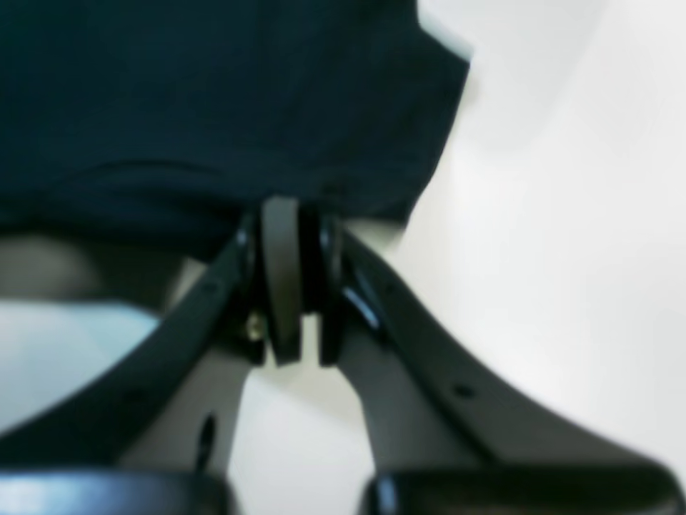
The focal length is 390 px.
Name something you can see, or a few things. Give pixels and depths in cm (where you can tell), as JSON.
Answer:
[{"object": "table", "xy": [595, 251], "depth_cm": 24.7}, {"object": "shirt", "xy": [131, 107]}]

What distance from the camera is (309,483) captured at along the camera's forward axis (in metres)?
0.194

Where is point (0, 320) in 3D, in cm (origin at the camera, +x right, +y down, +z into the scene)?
(-18.6, 3.4, 19.4)

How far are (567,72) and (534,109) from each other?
0.046 m

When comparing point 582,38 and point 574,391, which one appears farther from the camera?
point 582,38

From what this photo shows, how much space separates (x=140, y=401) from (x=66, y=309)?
0.184 meters

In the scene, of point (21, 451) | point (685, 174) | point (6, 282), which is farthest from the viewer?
point (685, 174)

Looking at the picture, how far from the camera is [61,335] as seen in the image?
196mm

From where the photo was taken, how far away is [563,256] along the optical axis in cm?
24.4

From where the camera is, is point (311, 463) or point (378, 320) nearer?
point (378, 320)

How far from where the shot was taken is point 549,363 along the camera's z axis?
8.75 inches

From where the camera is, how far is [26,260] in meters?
0.193

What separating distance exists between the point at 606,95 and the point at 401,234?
0.188m

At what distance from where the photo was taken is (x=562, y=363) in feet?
0.732

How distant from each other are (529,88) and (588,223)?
105 mm

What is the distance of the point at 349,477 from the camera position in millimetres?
196

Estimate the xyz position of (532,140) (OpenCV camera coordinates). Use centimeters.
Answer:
(12.3, -7.7, 27.2)

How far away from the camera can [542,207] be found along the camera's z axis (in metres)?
0.254
